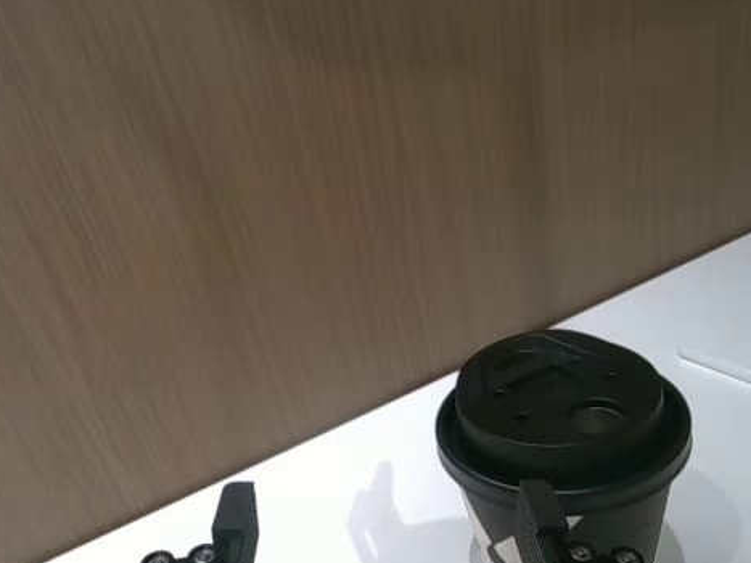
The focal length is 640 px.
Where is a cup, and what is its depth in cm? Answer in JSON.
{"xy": [566, 409], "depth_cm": 21.2}
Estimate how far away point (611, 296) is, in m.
0.506
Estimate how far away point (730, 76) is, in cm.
47.2
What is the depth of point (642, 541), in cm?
21.7
